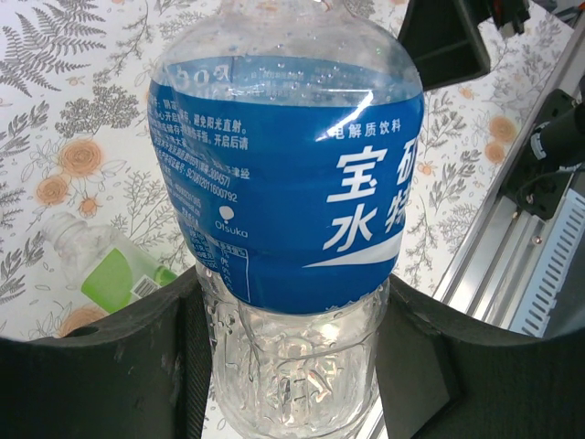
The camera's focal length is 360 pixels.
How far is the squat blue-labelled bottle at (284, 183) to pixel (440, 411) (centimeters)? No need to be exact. 5 centimeters
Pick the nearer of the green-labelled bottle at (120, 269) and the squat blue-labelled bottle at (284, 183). the squat blue-labelled bottle
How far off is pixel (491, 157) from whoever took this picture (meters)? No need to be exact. 0.45 meters
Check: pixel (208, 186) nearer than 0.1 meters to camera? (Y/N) Y
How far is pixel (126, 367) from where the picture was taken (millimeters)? 66 millimeters
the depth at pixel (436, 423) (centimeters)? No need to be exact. 7 centimeters
